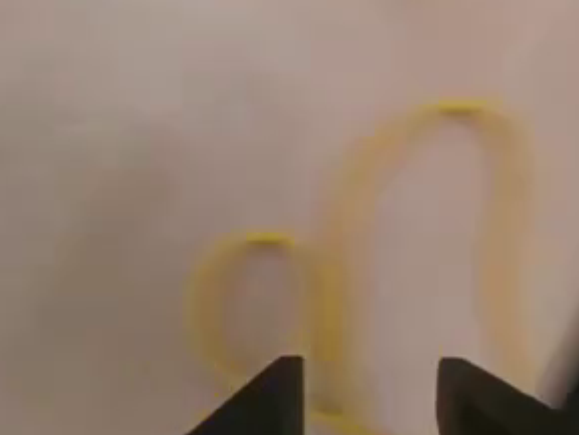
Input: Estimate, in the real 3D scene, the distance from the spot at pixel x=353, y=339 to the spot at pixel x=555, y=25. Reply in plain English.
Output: Looks like 7.3 cm.
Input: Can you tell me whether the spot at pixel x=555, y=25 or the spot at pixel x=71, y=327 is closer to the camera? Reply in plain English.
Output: The spot at pixel x=71, y=327 is in front.
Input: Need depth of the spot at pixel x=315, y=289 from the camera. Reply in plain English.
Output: About 11.4 cm.
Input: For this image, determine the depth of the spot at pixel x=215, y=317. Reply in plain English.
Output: Roughly 10.8 cm.
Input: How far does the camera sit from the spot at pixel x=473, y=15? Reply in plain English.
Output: Somewhere near 12.1 cm.
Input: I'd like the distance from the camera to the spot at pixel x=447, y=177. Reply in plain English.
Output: 12.1 cm from the camera.
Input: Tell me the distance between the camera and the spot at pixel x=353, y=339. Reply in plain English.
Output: Close to 11.7 cm.
